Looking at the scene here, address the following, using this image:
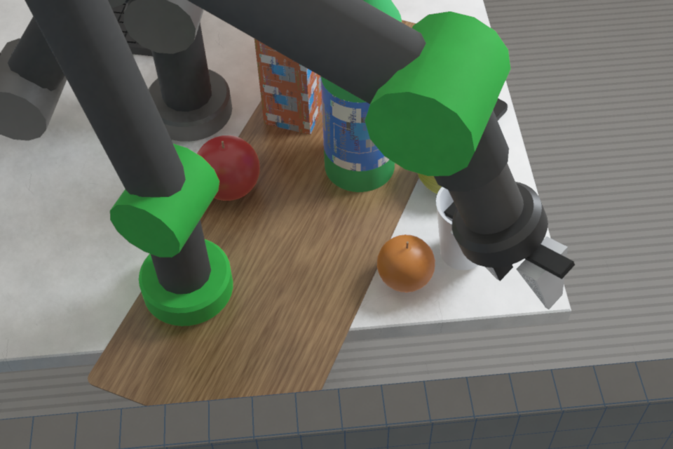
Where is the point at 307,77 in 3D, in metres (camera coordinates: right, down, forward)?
(-0.035, -0.176, 1.129)

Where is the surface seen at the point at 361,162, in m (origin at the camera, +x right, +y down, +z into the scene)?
(0.029, -0.073, 1.105)

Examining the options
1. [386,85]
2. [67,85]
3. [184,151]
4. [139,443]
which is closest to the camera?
[139,443]

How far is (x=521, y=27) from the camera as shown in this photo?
229.4 centimetres

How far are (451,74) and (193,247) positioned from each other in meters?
0.438

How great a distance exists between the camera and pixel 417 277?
3.362ft

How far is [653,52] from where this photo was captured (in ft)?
7.319

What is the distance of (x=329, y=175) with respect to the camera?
1.155m

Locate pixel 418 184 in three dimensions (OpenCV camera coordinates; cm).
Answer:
(10.2, -4.9, 115.9)

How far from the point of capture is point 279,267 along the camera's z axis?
1.084 m

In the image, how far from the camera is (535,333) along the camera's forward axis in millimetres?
1775

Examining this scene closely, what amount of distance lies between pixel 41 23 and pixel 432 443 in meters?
0.503

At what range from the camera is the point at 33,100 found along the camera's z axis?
108.9cm

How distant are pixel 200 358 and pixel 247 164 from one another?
235mm

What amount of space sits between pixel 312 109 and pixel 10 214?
0.391 metres

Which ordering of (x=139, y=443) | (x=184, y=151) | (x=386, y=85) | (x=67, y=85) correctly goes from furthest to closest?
(x=67, y=85) → (x=184, y=151) → (x=386, y=85) → (x=139, y=443)

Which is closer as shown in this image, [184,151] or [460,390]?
[460,390]

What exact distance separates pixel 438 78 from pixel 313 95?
22.70 inches

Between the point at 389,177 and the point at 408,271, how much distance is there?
0.176 m

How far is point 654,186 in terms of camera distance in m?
1.984

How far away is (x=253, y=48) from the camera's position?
4.309 ft

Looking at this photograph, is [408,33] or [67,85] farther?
[67,85]

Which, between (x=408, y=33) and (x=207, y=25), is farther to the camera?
(x=207, y=25)
